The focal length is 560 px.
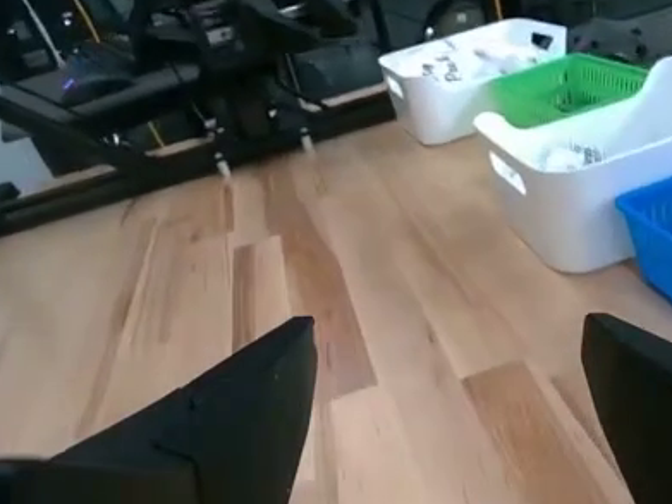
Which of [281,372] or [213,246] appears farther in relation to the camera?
[213,246]

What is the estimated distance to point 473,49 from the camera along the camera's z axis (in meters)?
0.66

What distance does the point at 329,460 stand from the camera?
0.29m

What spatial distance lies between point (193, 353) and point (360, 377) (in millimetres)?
134

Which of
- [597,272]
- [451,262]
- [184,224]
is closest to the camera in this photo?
[597,272]

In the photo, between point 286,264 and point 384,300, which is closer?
point 384,300

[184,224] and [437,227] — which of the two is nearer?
[437,227]

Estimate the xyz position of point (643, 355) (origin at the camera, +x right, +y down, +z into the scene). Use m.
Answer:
(0.047, 0.016, 0.080)

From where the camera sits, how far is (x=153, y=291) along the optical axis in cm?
50.0

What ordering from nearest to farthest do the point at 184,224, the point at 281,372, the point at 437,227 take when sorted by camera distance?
1. the point at 281,372
2. the point at 437,227
3. the point at 184,224

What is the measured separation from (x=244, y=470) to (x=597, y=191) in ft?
0.99

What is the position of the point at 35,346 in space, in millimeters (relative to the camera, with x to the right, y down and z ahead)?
(-236, 75, 475)

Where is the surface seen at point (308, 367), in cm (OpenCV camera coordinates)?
(-0.4, 2.0, 10.0)

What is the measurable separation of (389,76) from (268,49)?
0.18 m

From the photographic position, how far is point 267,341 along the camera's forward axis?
0.09 metres

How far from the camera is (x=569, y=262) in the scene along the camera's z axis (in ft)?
1.15

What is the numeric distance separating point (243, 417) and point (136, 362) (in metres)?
0.37

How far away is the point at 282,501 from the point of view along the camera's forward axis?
0.09m

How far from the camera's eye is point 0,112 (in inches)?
26.83

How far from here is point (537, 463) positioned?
0.825ft

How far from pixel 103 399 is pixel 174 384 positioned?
0.160 feet

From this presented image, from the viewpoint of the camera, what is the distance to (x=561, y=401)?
27.5 centimetres

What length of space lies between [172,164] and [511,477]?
1.937 feet
